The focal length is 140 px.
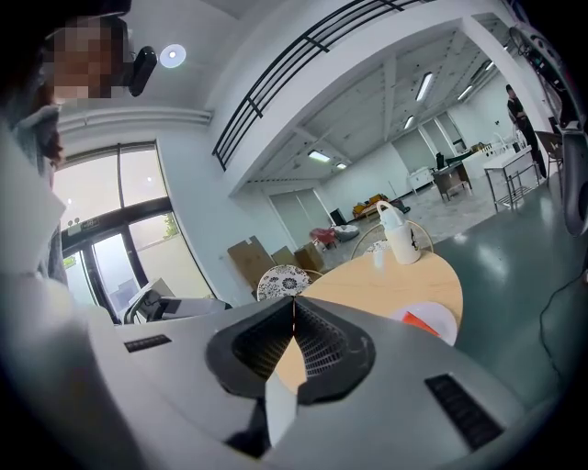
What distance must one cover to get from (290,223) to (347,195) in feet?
9.12

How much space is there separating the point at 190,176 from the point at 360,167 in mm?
5707

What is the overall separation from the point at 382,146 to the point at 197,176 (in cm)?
627.1

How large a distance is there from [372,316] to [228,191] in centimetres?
328.2

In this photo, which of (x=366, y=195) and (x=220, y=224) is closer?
(x=220, y=224)

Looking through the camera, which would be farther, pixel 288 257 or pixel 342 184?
pixel 342 184

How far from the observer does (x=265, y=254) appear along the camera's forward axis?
2688 mm

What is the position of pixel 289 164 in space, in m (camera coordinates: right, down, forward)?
(-0.114, -1.796, 3.587)

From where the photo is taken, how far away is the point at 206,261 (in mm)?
2118

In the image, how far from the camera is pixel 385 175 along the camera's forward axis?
15.692 ft

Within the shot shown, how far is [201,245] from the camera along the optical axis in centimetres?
215.4

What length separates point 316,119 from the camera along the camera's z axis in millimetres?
2183

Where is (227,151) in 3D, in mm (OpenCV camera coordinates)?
(-1534, -1812, 2777)

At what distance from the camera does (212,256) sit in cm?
222.1

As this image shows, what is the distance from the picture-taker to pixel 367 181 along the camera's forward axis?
16.618 ft

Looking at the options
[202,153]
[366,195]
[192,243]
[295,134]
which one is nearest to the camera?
[192,243]

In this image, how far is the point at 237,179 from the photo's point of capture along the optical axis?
8.425ft

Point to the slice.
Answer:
[418, 320]
